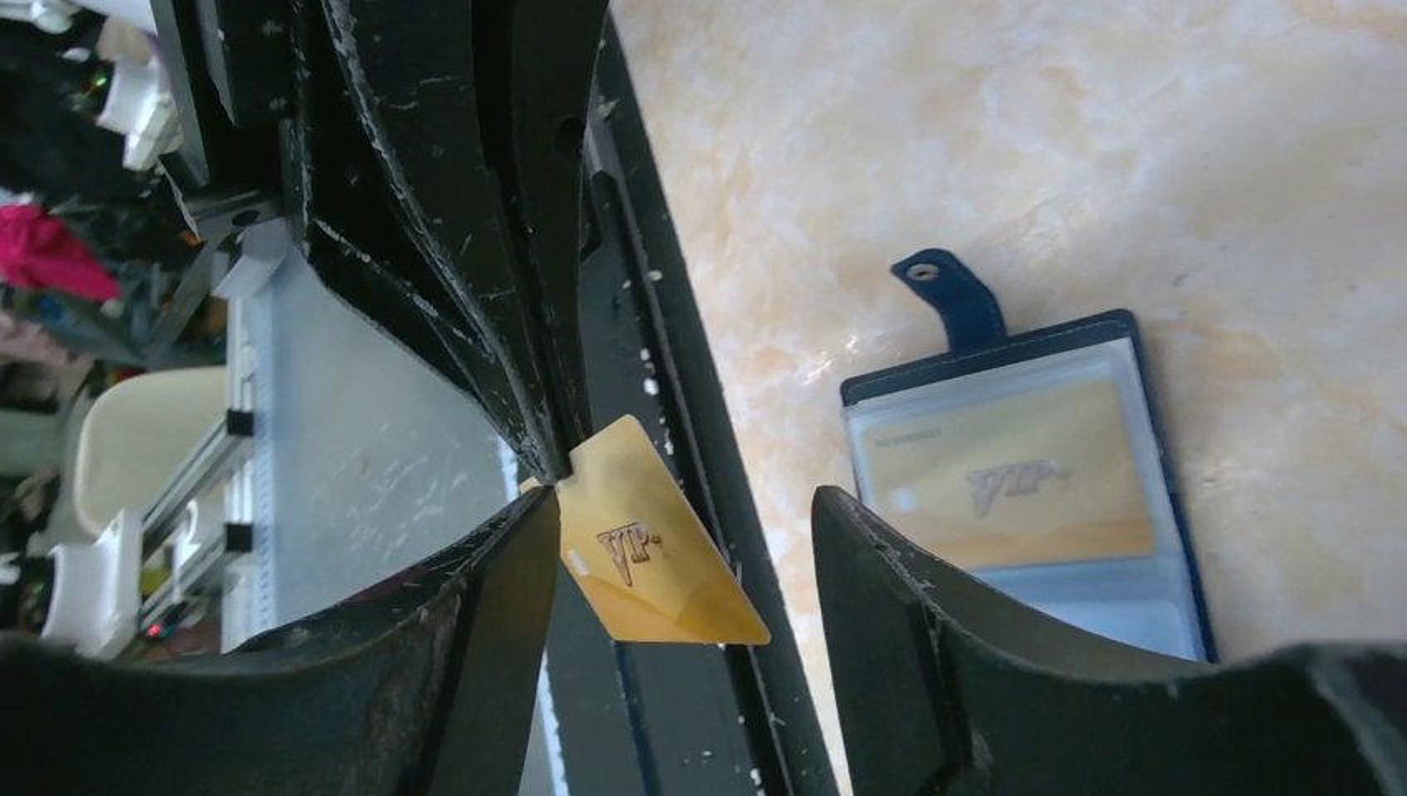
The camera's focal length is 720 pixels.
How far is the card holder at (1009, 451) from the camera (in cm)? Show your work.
Real size ≈ 11.3 cm
Opposite edges: (844, 382), (1176, 493)
Apparent size = √((1176 - 844)² + (493 - 382)²) = 350 px
Depth = focal length × real size / apparent size = 720 × 11.3 / 350 = 23.2 cm
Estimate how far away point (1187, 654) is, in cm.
19.8
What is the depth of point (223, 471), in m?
0.741
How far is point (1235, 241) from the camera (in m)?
0.215
